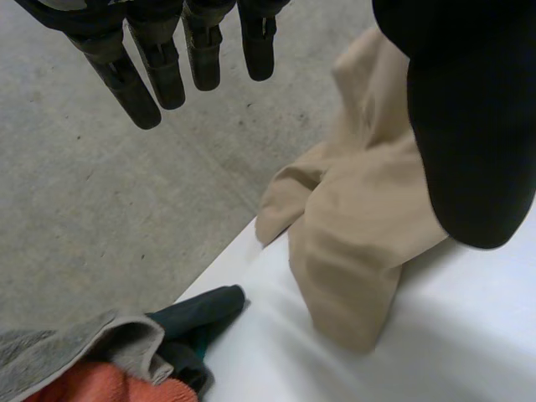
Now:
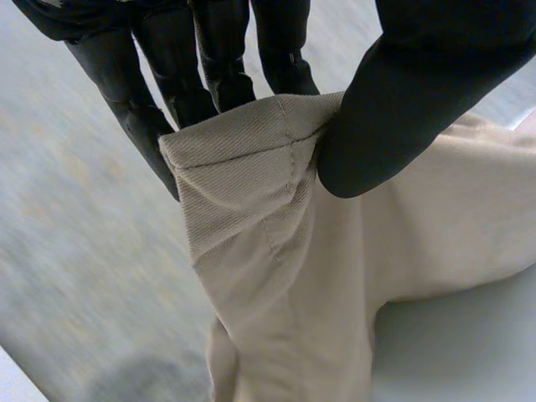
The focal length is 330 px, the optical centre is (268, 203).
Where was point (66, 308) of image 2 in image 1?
out of view
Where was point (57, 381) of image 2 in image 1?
out of view
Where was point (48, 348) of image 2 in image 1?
out of view
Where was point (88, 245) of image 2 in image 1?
out of view
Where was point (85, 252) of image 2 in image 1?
out of view
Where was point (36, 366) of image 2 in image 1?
out of view
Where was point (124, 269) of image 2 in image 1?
[11, 254]
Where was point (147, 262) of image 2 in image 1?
[40, 242]
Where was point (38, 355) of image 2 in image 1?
out of view
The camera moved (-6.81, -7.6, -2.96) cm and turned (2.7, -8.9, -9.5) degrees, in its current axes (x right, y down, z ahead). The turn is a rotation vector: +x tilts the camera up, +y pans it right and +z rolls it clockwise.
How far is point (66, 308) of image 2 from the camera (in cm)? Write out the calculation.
In image 1: out of view, so can't triangulate
Depth: about 58.1 cm
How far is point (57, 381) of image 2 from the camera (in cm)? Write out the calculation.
In image 1: out of view, so can't triangulate
Depth: about 58.0 cm
